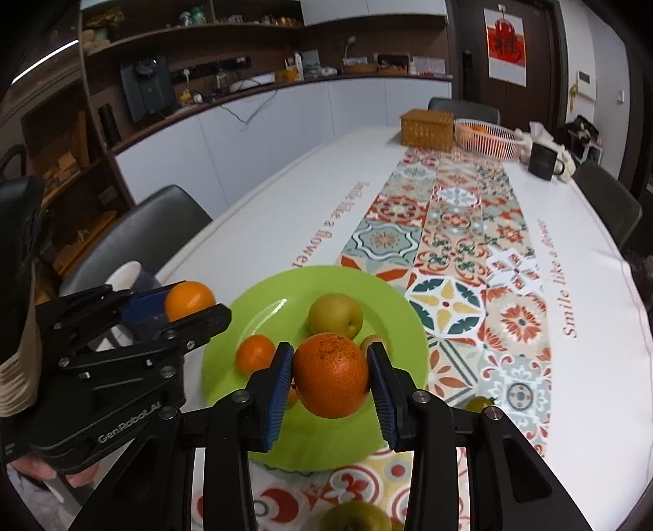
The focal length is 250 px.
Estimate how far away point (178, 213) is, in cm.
44.7
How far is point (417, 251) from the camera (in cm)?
33.1
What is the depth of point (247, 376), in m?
0.208
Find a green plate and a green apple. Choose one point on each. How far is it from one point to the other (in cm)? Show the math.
Green plate: at (273, 309), depth: about 27.8 cm
Green apple: at (334, 312), depth: about 21.7 cm
Offset across the image: about 6.8 cm
Depth offset = 27.8 - 21.7 = 6.1 cm
Straight-line distance = sqrt(offset across the image^2 + depth offset^2) = sqrt(6.8^2 + 6.1^2) = 9.1 cm
